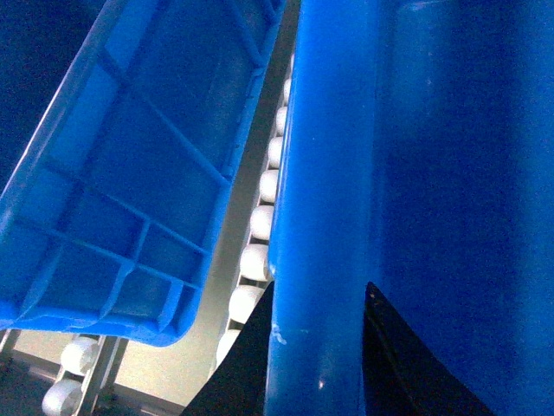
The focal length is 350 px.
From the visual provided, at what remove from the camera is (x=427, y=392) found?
0.064 metres

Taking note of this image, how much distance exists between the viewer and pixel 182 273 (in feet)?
0.851

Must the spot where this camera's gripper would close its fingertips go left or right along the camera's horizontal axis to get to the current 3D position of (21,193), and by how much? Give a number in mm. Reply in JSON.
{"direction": "left", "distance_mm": 115}

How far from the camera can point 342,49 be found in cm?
7.4

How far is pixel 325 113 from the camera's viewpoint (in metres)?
0.072

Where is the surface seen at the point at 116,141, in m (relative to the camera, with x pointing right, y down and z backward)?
(-0.088, -0.039, -0.182)

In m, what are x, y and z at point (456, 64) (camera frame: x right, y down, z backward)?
(0.114, -0.101, -0.231)

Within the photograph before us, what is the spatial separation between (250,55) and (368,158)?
0.937ft

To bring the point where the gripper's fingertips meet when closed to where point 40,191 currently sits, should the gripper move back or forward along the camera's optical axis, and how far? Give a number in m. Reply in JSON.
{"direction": "forward", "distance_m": 0.048}

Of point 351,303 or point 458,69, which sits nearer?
point 351,303

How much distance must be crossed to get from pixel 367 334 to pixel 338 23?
0.071m

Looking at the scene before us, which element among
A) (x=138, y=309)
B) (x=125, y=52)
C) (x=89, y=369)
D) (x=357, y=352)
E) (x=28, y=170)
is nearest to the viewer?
(x=357, y=352)

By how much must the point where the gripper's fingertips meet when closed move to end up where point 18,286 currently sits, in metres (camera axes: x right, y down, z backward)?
(-0.120, 0.007, -0.046)

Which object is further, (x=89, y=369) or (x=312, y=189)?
(x=89, y=369)

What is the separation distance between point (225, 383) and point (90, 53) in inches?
6.50

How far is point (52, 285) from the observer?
6.19 inches

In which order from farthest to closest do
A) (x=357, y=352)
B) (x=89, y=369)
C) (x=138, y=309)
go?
(x=89, y=369) → (x=138, y=309) → (x=357, y=352)

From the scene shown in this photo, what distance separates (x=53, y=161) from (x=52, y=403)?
251mm

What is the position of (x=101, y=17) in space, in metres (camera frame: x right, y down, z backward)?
(-0.089, -0.096, -0.168)

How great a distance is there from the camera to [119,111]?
0.181 m

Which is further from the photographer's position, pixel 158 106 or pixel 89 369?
pixel 89 369

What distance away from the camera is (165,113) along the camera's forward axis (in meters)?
0.214

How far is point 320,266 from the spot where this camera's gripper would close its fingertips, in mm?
36

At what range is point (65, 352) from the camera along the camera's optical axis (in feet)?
1.002

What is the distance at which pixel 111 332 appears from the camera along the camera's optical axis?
218 mm

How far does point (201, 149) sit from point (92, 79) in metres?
0.105

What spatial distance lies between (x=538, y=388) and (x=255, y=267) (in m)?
0.195
